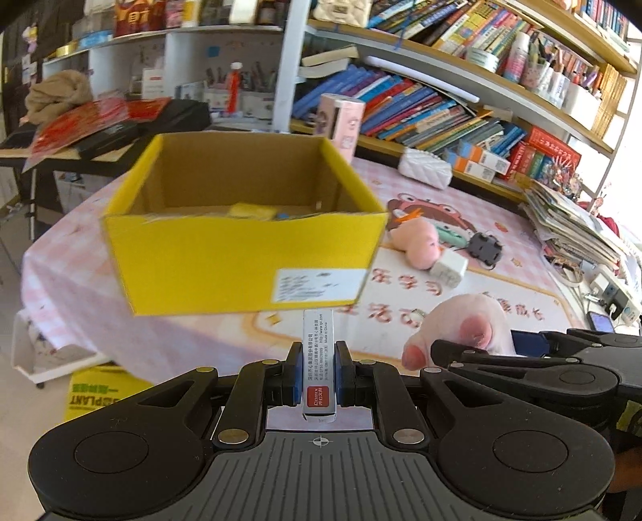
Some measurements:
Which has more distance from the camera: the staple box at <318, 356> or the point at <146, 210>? The point at <146, 210> is more distant.
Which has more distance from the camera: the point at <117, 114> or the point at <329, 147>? The point at <117, 114> is more distant.
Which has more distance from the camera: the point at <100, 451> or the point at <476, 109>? The point at <476, 109> is more distant.
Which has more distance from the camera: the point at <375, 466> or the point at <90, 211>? The point at <90, 211> is more distant.
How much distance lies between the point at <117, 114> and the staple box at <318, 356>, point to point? Somewhere around 84.8 cm.
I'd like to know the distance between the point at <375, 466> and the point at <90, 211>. About 50.9 cm apart.
